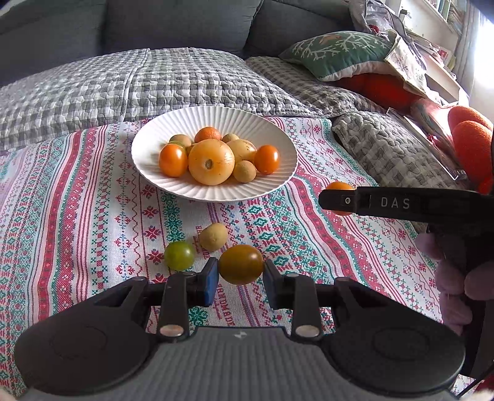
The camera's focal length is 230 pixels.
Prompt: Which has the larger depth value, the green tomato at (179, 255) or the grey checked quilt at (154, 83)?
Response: the grey checked quilt

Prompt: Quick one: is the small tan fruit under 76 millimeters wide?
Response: yes

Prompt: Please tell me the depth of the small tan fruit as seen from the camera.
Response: 211 millimeters

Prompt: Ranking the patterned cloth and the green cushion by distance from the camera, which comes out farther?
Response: the green cushion

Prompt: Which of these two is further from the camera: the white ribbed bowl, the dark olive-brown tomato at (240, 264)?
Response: the white ribbed bowl

